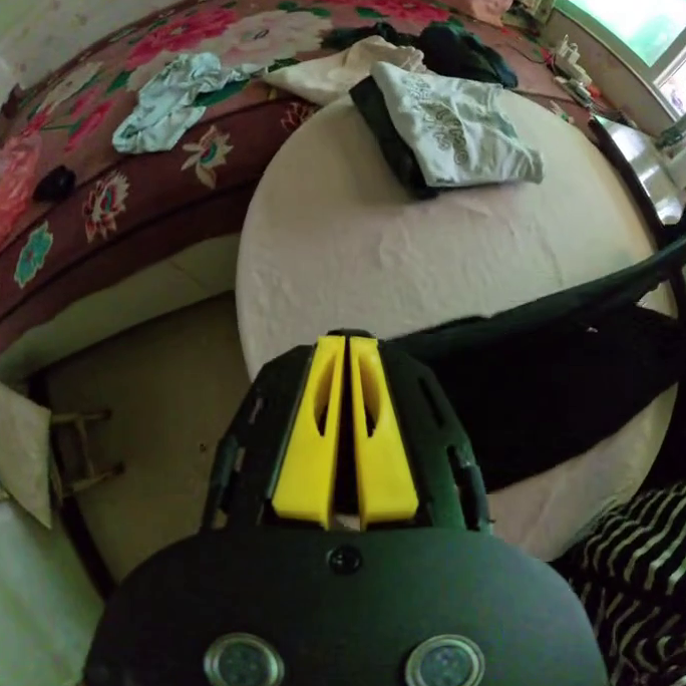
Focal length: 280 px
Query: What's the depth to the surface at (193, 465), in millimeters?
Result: ~1231 millimeters
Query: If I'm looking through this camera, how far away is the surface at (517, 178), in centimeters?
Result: ~47.2 centimeters
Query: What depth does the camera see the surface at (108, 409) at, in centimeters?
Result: ~122.6 centimeters
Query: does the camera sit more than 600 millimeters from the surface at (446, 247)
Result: no
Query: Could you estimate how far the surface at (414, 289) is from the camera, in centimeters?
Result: ~45.6 centimeters
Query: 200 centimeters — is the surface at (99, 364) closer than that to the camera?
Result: yes
